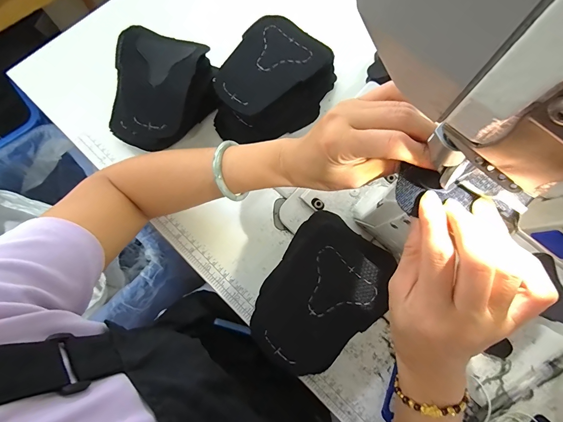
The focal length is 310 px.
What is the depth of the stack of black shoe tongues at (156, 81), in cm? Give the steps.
Edge pixels: (145, 28), (145, 151)
Actual span ≈ 15.9 cm
Span in pixels = 151 - 28 = 123 px
Distance = focal length × actual span / span in pixels = 310 × 15.9 / 123 = 40.1 cm
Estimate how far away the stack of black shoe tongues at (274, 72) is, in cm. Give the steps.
Edge pixels: (274, 15), (274, 139)
Actual span ≈ 16.4 cm
Span in pixels = 139 - 15 = 124 px
Distance = focal length × actual span / span in pixels = 310 × 16.4 / 124 = 41.0 cm
